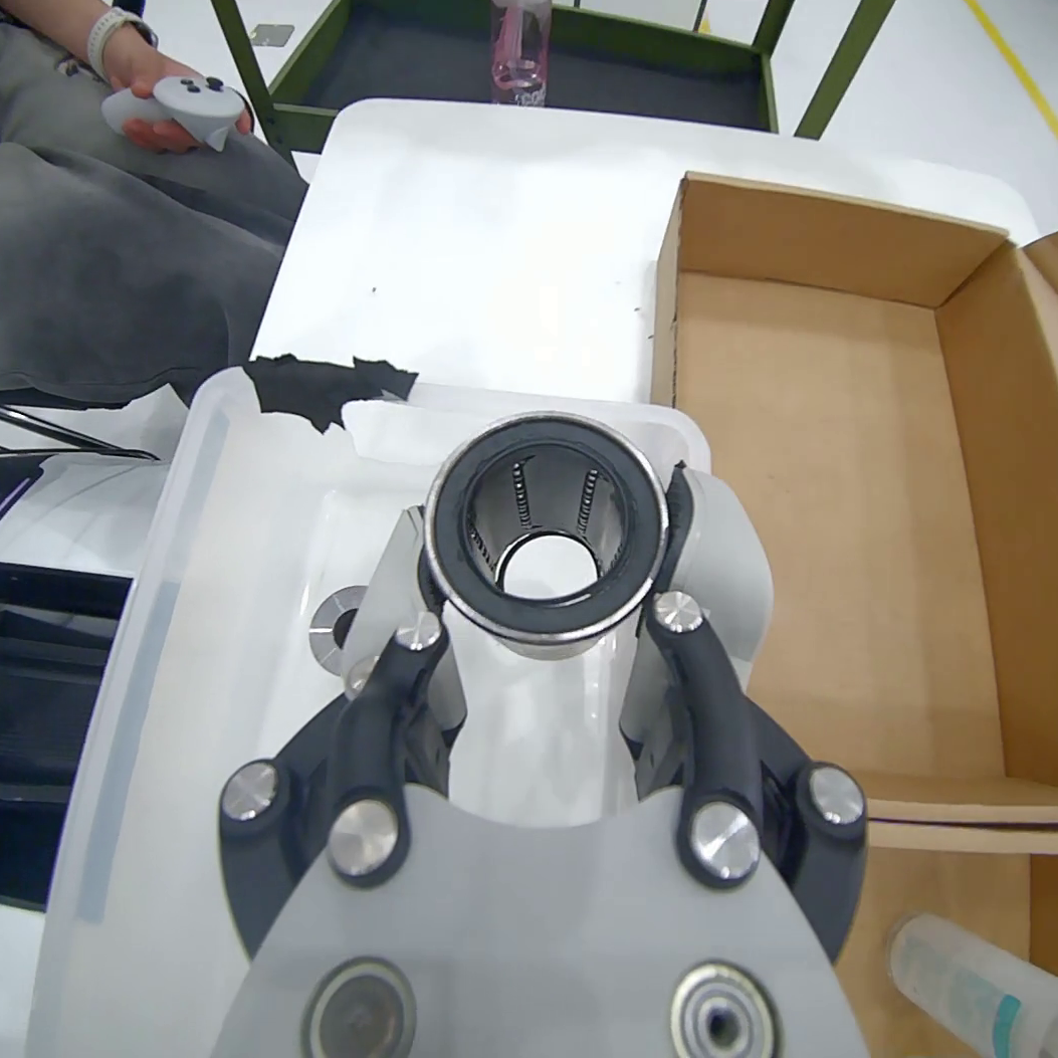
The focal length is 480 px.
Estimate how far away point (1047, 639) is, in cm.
22.6
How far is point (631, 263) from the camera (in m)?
0.333
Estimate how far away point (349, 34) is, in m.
0.693
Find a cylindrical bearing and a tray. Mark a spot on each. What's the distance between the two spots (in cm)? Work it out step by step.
Cylindrical bearing: pixel (549, 613), depth: about 9.8 cm
Tray: pixel (141, 601), depth: about 15.5 cm
Gap across the image: about 13.9 cm
Depth gap = 15.5 - 9.8 = 5.7 cm
Straight-line distance = sqrt(gap across the image^2 + depth gap^2) = sqrt(13.9^2 + 5.7^2) = 15.0 cm
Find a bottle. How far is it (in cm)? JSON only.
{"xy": [984, 986], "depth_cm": 15.7}
